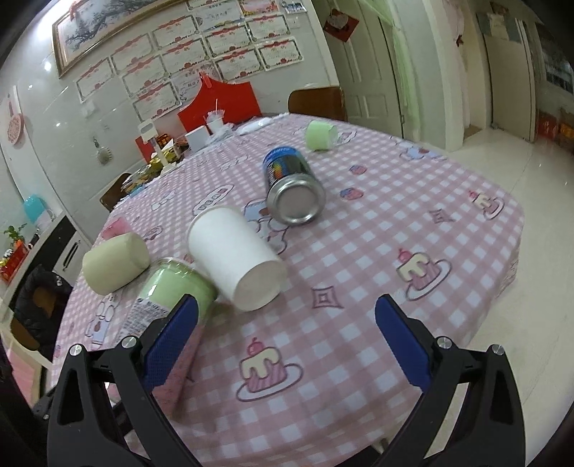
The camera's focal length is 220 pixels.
Depth estimate for pixel 123,119, please.
914 mm, roughly.
Depth estimate for pixel 435,297, please.
141 mm, roughly.
Depth estimate for pixel 453,209, please.
197 mm, roughly.
Depth estimate for pixel 234,189, please.
397 mm, roughly.
